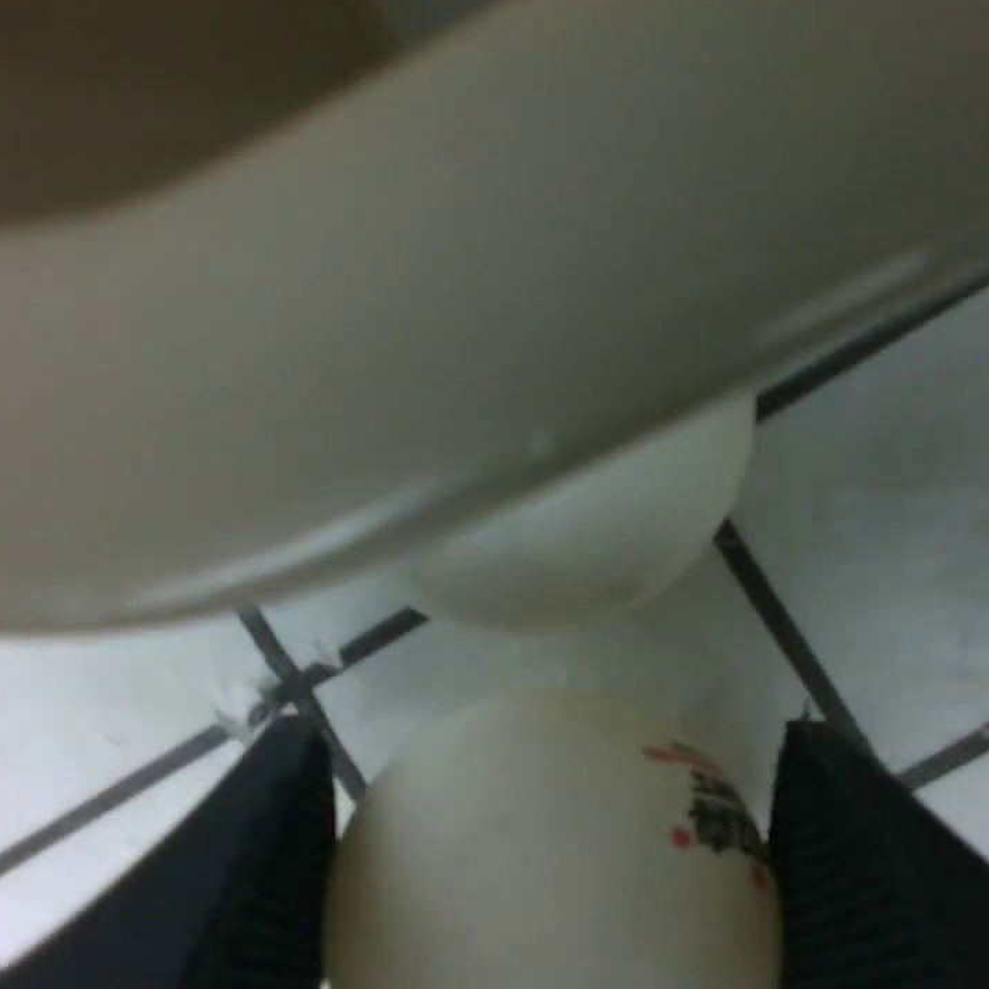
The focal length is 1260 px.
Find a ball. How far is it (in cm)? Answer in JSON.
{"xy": [550, 858], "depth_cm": 9.2}
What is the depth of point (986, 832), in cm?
12.0
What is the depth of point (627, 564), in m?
0.116
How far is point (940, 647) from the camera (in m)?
0.120
